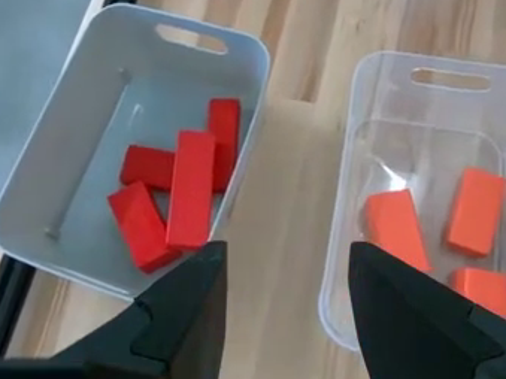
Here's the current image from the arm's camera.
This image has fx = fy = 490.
Along the gripper's axis, how far is the orange-red block at column 135, row 209 ahead of the jaws?

Around 23cm.

Robot self-check: advance 40cm in gripper direction; still short of the white bin at column 141, row 81? (yes/no)

No.

how far is the white bin at column 141, row 81 off the gripper centerline, left or right?

11cm to the left.

Compute the lateral displacement of the orange-red block at column 135, row 209 from the center of the fingertips.

10cm to the left.

